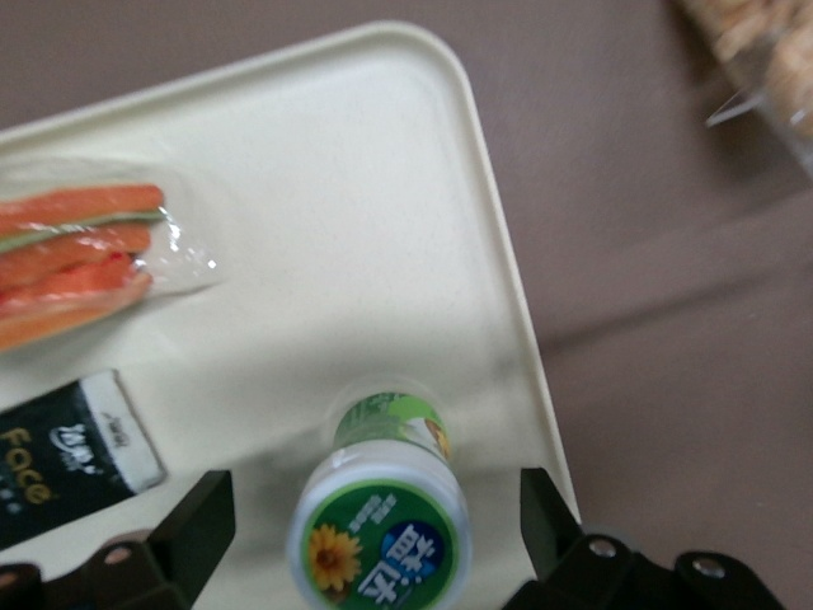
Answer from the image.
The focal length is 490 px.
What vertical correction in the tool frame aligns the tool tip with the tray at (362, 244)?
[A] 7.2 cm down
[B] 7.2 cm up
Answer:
B
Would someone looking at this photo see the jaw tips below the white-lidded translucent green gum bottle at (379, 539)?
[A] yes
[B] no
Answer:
B
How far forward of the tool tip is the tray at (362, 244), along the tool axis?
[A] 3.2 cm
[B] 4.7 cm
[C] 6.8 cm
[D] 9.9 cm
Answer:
C
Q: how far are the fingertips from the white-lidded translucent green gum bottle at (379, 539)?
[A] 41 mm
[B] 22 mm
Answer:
B
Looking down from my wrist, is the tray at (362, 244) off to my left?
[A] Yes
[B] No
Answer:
A
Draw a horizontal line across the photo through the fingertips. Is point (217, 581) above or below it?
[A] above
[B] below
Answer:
B
